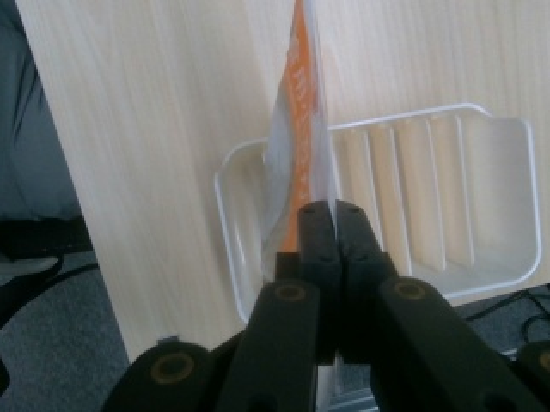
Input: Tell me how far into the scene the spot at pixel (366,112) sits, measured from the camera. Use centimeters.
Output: approx. 35.0 centimeters
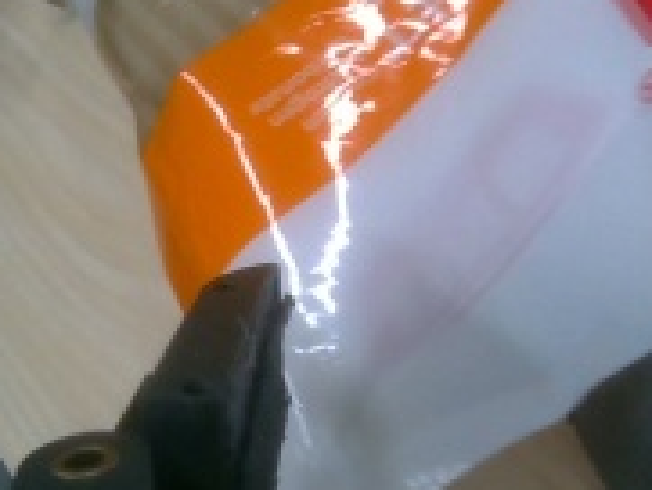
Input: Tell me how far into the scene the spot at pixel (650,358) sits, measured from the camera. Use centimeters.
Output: approx. 7.8 centimeters
